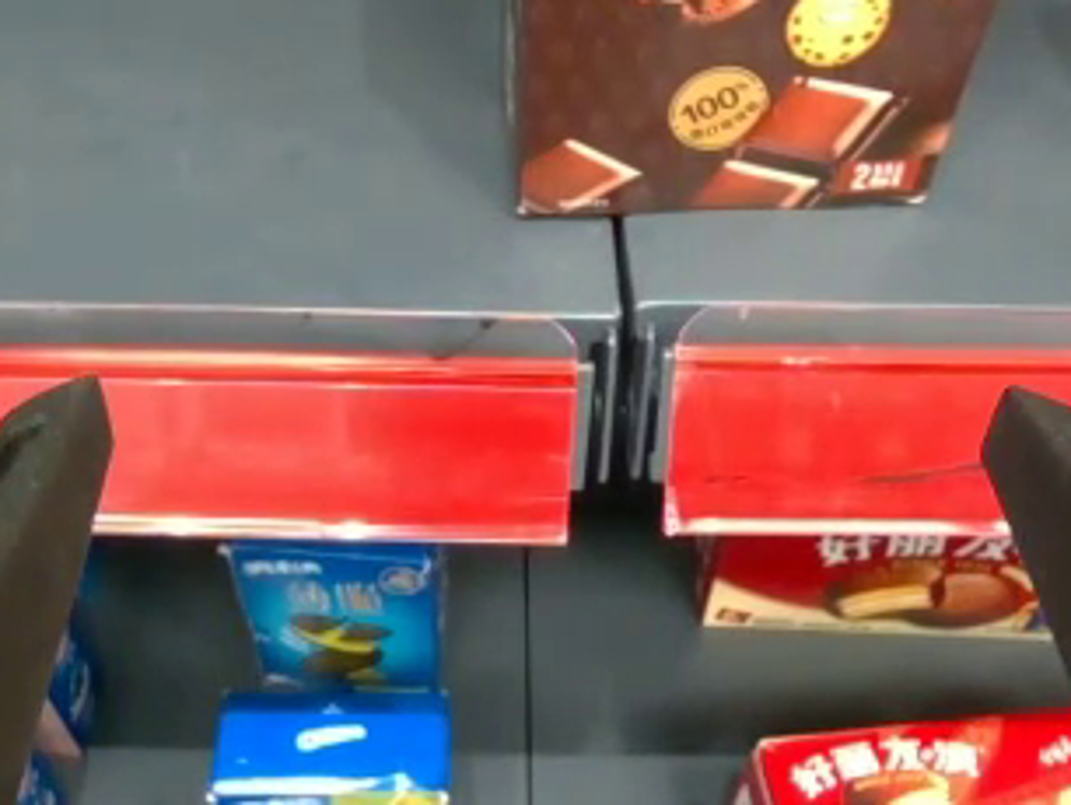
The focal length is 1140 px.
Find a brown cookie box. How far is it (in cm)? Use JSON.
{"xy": [782, 1], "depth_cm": 22.4}
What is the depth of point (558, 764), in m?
0.629
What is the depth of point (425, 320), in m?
0.239
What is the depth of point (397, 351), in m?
0.238
